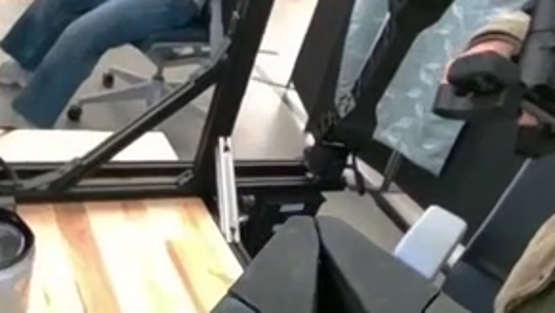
the spot at pixel column 136, row 157 depth value - 3.2 feet.
camera depth of the spot at pixel column 132, row 151 - 3.2 feet.
camera range to the spot at pixel column 451, row 180 - 8.2 feet.
the spot at pixel column 138, row 25 depth - 7.3 feet.
depth to the spot at pixel column 94, row 119 - 8.6 feet.
sensor-to-spot at pixel column 306, row 50 distance - 10.9 feet.
